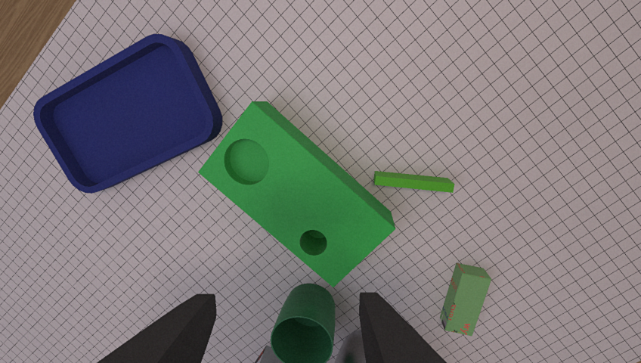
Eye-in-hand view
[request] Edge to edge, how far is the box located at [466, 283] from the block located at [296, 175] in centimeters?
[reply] About 8.3 cm
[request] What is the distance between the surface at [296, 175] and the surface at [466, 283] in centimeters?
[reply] About 18.9 cm
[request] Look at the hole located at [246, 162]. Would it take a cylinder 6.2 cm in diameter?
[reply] No
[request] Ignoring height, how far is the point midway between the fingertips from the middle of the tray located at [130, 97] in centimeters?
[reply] About 20.9 cm
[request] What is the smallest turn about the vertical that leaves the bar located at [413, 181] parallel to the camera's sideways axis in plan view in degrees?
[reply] About 4 degrees
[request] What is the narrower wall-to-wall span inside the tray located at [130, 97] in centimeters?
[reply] About 8.8 cm
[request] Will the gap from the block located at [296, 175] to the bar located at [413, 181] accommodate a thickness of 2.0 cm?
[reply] No
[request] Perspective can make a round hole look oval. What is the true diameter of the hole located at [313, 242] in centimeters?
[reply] About 2.5 cm
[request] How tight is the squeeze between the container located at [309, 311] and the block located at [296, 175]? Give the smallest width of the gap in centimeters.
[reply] About 3.0 cm
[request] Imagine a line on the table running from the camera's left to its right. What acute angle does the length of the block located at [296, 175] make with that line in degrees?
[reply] About 41 degrees
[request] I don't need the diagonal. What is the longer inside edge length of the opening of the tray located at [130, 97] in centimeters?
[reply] About 15.9 cm
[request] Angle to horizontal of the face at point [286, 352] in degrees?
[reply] About 90 degrees
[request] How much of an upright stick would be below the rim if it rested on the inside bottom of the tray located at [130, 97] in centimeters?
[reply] About 1.4 cm
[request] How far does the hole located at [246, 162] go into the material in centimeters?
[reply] About 1.3 cm
